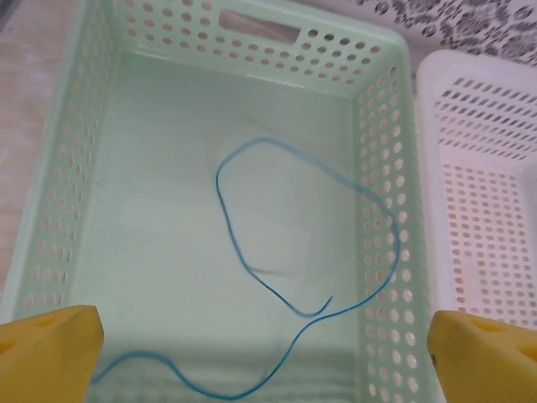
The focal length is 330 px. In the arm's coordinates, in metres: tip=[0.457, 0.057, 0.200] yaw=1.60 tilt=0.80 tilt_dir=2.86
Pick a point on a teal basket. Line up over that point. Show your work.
Teal basket: at (170, 83)
Where the gripper would land: (195, 312)
Offset right in the image ≈ -0.037 m
Offset up in the image ≈ 0.198 m
Image right, in the arm's axes = (cos(yaw), sin(yaw)) = (cos(1.60), sin(1.60)) = (-0.029, 1.000)
Image up, in the arm's axes = (-sin(yaw), cos(yaw)) = (-1.000, -0.029)
Move = offset right × image right + offset up × image up = -0.037 × (-0.029, 1.000) + 0.198 × (-1.000, -0.029) = (-0.197, -0.043) m
Goal = tip + move = (0.457, 0.057) + (-0.197, -0.043) = (0.260, 0.014) m
Distance to move = √((-0.197)² + (-0.043)²) = 0.202 m
Lined up before the move (within 0.02 m)? 0.202 ≥ 0.02, so no
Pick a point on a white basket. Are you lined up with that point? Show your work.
White basket: at (476, 104)
Where the gripper would land: (195, 312)
Offset right in the image ≈ 0.233 m
Offset up in the image ≈ 0.183 m
Image right, in the arm's axes = (cos(yaw), sin(yaw)) = (cos(1.60), sin(1.60)) = (-0.029, 1.000)
Image up, in the arm's axes = (-sin(yaw), cos(yaw)) = (-1.000, -0.029)
Move = offset right × image right + offset up × image up = 0.233 × (-0.029, 1.000) + 0.183 × (-1.000, -0.029) = (-0.190, 0.228) m
Goal = tip + move = (0.457, 0.057) + (-0.190, 0.228) = (0.267, 0.285) m
Distance to move = √((-0.190)² + 0.228²) = 0.297 m
Lined up (within 0.02 m)? 0.297 ≥ 0.02, so no
